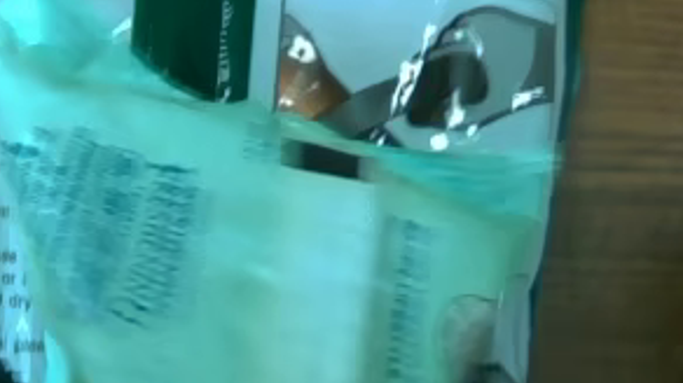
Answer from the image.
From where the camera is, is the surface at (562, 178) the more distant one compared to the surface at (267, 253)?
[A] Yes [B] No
A
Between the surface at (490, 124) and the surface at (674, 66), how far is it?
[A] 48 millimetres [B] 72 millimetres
A
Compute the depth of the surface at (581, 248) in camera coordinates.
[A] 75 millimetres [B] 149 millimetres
B
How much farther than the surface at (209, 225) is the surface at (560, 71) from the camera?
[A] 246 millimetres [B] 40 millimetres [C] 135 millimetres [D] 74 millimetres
B
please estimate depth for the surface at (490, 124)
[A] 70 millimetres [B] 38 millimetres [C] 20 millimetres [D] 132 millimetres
D
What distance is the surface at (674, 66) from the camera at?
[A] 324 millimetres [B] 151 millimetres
B
